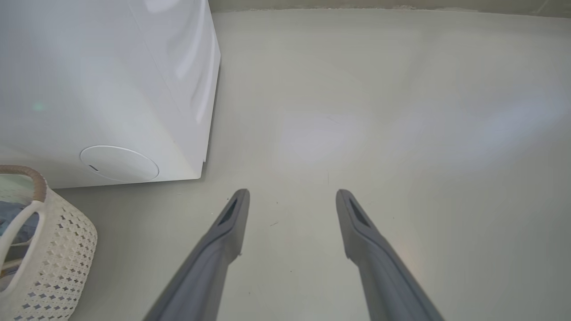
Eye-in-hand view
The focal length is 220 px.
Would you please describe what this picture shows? Two grey gripper fingers reach over a smooth grey floor, with a white appliance at the upper left and a light-coloured perforated basket with a brown-topped rim at the lower left.
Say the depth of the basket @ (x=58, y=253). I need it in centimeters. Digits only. 26
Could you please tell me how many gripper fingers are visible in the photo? Two
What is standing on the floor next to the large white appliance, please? A light-coloured basket with holes
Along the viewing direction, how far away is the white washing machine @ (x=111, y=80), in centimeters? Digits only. 21
